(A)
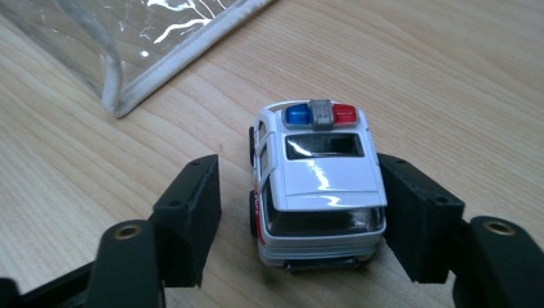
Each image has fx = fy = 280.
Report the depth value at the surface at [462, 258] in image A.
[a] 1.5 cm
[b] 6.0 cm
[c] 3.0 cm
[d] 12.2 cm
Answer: b
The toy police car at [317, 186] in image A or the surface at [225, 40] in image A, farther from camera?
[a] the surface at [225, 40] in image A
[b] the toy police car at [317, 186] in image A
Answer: a
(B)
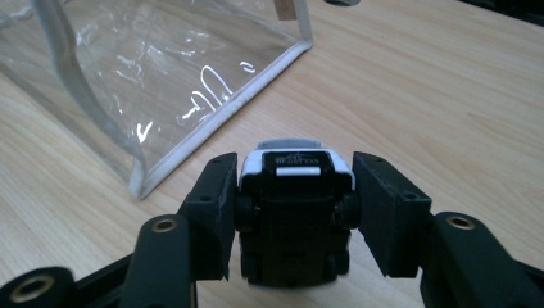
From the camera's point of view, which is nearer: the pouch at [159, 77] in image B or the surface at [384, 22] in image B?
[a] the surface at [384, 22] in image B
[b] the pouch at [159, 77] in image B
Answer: b
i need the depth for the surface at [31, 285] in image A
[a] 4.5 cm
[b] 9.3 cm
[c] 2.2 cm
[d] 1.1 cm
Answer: b
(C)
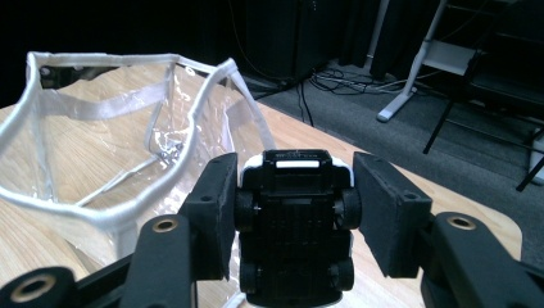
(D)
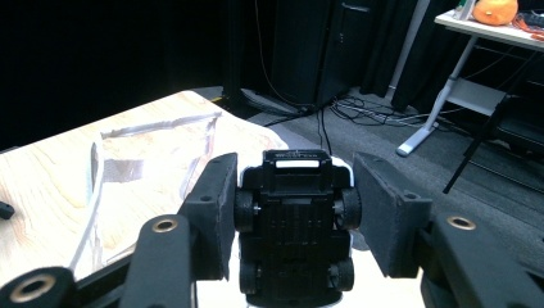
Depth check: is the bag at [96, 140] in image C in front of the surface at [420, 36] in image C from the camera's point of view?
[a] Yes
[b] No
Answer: a
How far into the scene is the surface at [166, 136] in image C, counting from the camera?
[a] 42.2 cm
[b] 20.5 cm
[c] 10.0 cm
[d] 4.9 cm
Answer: a
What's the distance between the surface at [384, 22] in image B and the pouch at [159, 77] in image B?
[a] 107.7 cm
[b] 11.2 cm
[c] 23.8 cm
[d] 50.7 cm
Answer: c
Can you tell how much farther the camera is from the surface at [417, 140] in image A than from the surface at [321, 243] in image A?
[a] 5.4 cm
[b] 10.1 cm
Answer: a
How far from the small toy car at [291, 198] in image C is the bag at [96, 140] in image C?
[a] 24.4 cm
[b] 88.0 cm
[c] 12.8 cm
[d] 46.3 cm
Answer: d
